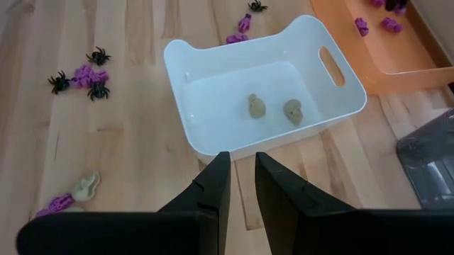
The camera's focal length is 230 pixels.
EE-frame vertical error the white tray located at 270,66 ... 17 mm up
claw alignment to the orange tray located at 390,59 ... 258 mm right and 27 mm up
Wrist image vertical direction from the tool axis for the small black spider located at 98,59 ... Up
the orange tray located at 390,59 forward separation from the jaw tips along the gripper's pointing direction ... 292 mm
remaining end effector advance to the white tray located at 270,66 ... 253 mm
